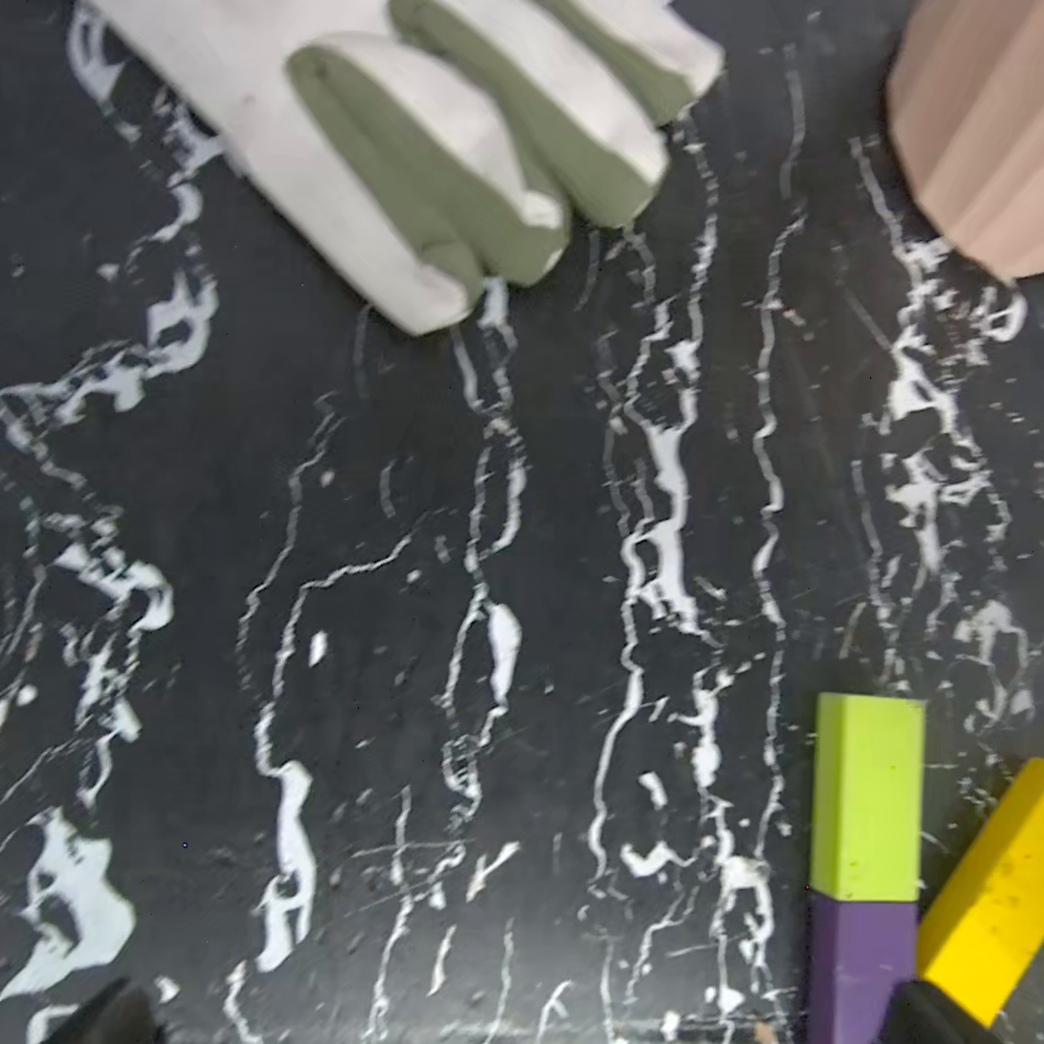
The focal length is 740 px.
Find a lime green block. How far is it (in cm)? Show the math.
Position in the image: (866, 815)
Endpoints: (815, 796), (921, 801)
Span in the image = sqrt((921 - 815)^2 + (801 - 796)^2) = 106 px
Physical span: about 3.4 cm
Distance = focal length * physical span / span in the image = 740 * 3.4 / 106 = 23.7 cm
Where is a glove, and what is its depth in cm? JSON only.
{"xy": [359, 72], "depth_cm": 21.5}
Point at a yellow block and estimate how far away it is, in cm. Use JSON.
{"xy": [998, 906], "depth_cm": 24.6}
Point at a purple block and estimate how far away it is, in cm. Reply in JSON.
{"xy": [858, 930], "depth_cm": 23.2}
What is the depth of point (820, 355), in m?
0.259
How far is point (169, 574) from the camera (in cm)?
20.4
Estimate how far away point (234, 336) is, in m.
0.212
